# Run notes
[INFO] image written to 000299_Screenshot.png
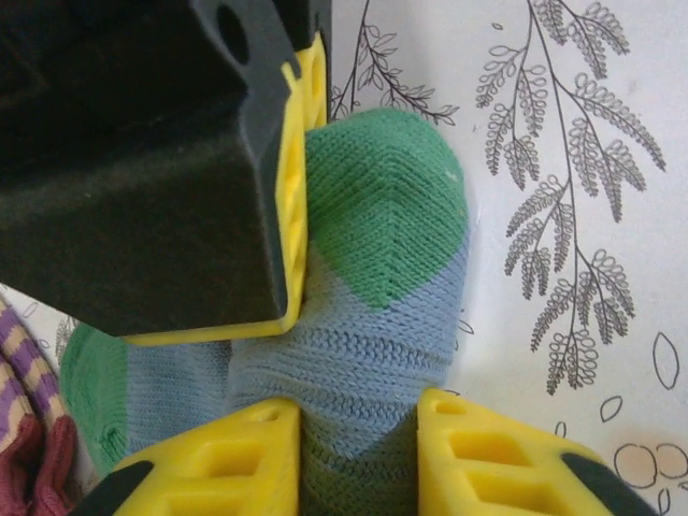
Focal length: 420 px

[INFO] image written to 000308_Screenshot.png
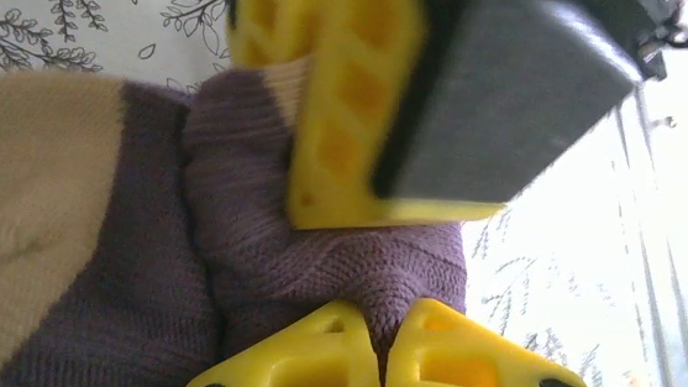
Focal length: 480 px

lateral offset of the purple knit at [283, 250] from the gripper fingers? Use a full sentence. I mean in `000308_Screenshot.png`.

To be in line with the purple knit at [283, 250], the fingertips should slide 1.8 cm to the left.

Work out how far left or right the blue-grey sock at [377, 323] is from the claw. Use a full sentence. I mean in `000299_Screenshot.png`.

To be in line with the blue-grey sock at [377, 323], the fingertips should slide 0.4 cm to the right.

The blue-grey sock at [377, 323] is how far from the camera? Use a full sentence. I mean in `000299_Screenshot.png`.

The blue-grey sock at [377, 323] is at a depth of 8.0 cm.

